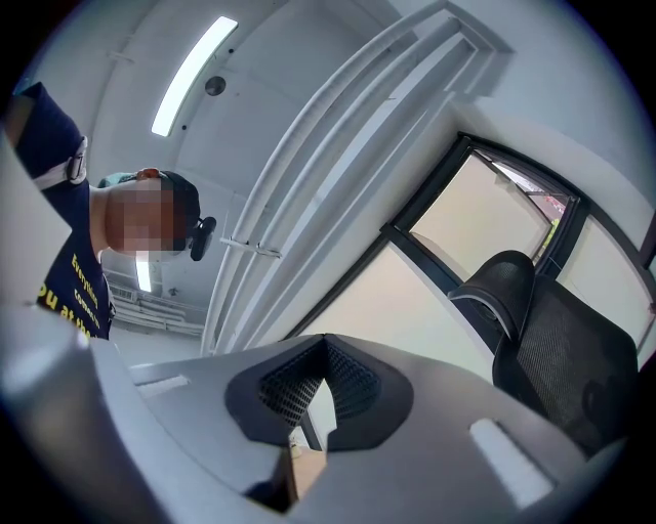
point (224,206) distance to camera: 175.4 cm.
distance between point (203,303) and point (247,245): 286.8 cm.
camera range to point (203,303): 268.2 cm.
3D distance between point (224,206) and point (421,322): 238.4 cm.
measured depth of point (447,194): 86.1 cm.
